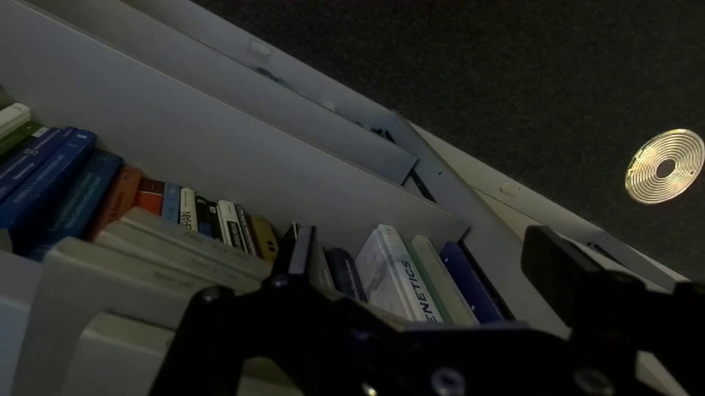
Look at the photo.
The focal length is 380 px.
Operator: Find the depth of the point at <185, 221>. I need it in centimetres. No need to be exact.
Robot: 47 centimetres
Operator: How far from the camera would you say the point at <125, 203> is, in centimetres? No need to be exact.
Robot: 44 centimetres
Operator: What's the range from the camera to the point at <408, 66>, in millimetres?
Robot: 1291 millimetres
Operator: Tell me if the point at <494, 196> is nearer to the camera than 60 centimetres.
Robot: nope
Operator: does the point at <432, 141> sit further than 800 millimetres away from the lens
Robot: yep
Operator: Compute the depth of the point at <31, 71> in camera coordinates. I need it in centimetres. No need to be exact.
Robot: 46 centimetres
